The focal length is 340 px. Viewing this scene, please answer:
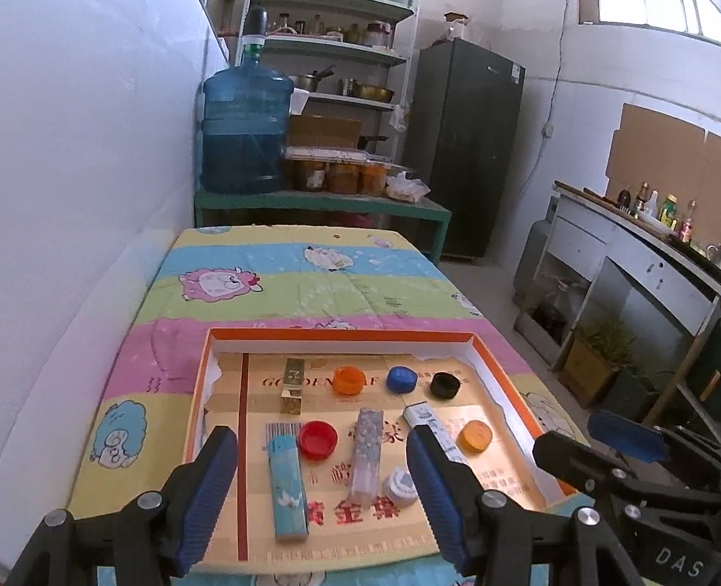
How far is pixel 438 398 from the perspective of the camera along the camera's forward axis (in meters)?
0.327

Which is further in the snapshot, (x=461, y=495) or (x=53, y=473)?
(x=53, y=473)

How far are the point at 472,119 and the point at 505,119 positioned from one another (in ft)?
0.848

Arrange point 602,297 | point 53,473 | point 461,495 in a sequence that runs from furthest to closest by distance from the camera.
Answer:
point 602,297, point 53,473, point 461,495

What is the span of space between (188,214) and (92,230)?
0.590 metres

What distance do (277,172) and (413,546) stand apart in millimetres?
1005

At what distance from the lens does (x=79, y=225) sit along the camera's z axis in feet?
0.755

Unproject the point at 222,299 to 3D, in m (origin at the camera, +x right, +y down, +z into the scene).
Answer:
(-0.180, 0.006, 0.425)

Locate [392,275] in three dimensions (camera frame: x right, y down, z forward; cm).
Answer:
(5.3, -3.0, 57.9)

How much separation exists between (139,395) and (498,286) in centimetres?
212.4

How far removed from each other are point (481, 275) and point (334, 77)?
63.63 inches

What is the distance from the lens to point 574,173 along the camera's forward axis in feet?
5.611

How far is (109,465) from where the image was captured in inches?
7.28

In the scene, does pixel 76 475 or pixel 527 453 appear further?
pixel 527 453

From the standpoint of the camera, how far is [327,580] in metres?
0.155

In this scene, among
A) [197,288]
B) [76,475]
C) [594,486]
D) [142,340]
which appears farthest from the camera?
[197,288]

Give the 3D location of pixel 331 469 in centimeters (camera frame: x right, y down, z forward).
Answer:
(-2.0, 13.2, 23.3)

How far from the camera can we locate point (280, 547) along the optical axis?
0.170 m

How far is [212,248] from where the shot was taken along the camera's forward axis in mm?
578

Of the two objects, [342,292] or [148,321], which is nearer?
[148,321]

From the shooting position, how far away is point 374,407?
0.971ft

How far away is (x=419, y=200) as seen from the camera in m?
1.181

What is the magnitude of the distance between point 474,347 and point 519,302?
1.625 m
